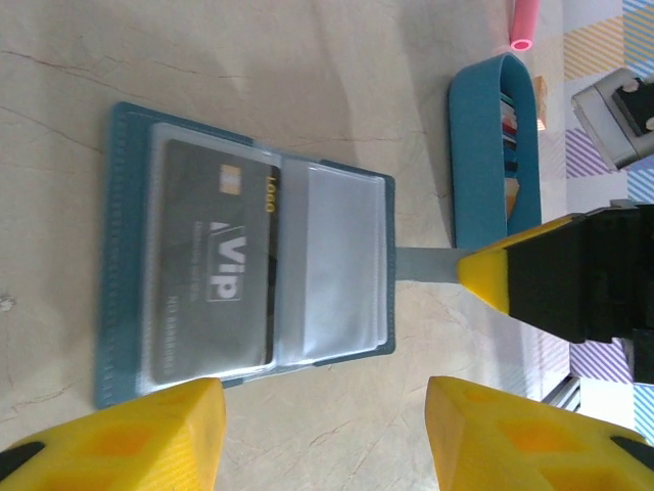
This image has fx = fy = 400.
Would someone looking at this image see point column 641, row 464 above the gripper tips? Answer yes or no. No.
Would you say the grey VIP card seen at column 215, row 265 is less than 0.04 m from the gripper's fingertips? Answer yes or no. No.
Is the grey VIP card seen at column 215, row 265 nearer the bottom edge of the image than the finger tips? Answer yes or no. No.
